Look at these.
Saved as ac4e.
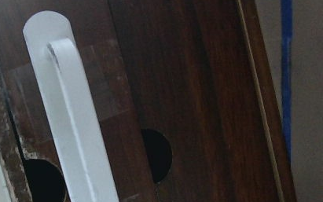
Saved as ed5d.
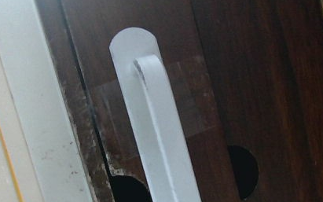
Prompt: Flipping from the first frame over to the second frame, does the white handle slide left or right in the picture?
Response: right

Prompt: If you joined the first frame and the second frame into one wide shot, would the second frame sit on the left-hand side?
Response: yes

